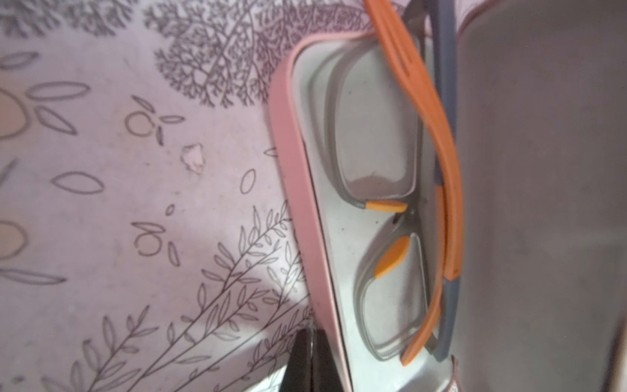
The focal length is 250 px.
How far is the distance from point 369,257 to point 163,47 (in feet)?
0.288

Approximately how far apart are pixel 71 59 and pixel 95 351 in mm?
66

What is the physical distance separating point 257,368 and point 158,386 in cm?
3.1

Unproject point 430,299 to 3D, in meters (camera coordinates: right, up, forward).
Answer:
(0.054, -0.045, 0.116)

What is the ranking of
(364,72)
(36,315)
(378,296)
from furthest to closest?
(378,296) → (364,72) → (36,315)

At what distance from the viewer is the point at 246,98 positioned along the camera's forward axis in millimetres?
73

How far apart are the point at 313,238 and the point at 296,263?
0.047 ft

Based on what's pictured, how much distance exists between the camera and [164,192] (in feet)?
0.221

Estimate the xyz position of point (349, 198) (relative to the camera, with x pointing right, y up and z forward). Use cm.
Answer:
(1.2, -0.1, 8.7)

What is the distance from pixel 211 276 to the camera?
0.078 metres

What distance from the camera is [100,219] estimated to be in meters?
0.062

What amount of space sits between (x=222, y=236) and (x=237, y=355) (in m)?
0.040

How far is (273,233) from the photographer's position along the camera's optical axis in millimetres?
85

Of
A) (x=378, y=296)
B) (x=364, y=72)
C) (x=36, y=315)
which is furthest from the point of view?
(x=378, y=296)

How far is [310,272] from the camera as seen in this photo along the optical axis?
0.299 ft

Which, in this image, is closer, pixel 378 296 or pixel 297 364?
pixel 297 364

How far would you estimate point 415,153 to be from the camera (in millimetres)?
96

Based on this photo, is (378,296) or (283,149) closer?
(283,149)

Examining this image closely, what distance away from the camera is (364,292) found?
99mm

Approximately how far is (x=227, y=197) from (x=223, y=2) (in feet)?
0.161

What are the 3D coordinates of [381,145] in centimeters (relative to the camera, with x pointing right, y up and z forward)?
(2.4, 1.7, 8.9)

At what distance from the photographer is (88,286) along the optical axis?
0.063 m
